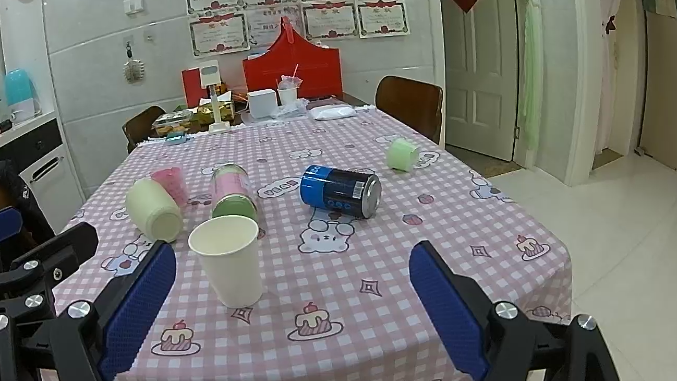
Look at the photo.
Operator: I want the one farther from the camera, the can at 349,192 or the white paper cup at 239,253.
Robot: can
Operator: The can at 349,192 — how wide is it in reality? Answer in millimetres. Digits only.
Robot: 59
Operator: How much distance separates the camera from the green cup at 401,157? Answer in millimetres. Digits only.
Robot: 570
